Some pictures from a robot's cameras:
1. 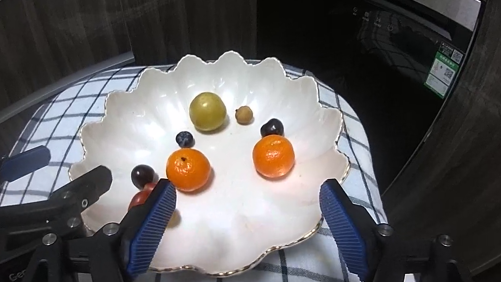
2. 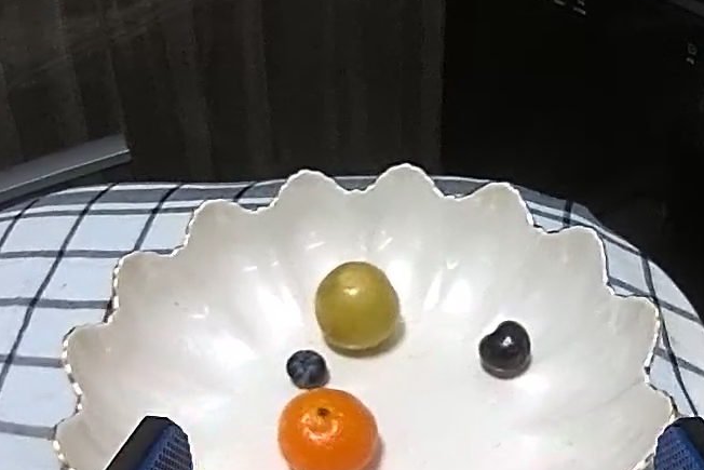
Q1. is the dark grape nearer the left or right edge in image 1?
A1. left

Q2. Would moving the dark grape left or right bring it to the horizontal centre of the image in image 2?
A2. left

